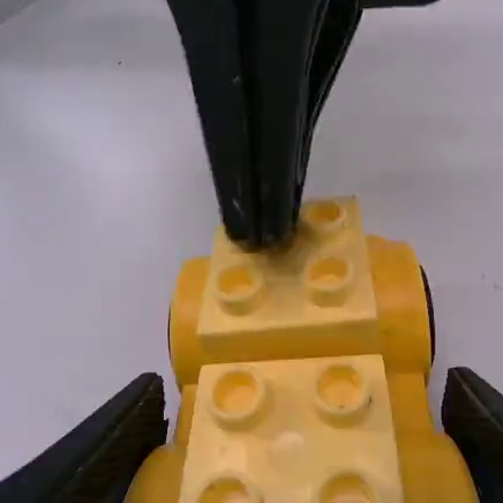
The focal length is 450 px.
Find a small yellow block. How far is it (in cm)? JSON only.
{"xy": [298, 430], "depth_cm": 7.1}
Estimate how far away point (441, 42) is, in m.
0.258
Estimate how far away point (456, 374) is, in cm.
8.9
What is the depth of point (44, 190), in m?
0.191
